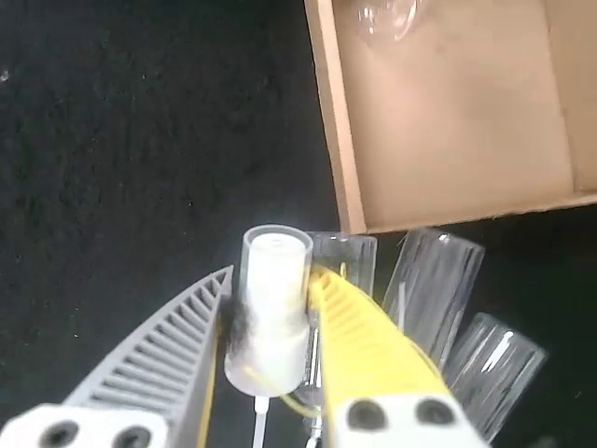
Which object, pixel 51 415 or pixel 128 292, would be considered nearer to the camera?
pixel 51 415

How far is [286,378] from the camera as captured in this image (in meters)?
0.127

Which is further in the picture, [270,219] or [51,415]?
[270,219]

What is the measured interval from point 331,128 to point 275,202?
59 mm

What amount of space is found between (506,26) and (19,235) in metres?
0.336

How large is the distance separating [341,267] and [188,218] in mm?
99

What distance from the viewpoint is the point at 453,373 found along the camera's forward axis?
0.832ft

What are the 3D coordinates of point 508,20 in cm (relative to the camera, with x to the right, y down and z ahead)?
(14.1, -12.8, 27.3)

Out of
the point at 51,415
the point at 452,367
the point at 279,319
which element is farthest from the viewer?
the point at 452,367

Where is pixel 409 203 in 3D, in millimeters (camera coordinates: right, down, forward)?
(75, -10, 264)

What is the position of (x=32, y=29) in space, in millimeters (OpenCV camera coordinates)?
(-166, -123, 274)

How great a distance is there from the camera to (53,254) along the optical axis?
26.6 cm

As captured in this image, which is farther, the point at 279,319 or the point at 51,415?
the point at 279,319

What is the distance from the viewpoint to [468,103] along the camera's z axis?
269 millimetres

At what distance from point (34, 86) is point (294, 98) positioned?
166 mm

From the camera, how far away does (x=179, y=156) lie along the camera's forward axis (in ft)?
0.876

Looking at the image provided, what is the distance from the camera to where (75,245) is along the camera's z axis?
266 millimetres

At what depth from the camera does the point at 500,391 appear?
0.830 feet

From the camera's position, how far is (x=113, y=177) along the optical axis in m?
0.267

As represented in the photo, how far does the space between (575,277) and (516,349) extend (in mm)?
57

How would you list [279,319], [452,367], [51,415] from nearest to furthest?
[51,415] → [279,319] → [452,367]

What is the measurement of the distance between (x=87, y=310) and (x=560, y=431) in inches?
11.63

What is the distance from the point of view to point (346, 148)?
8.38 inches
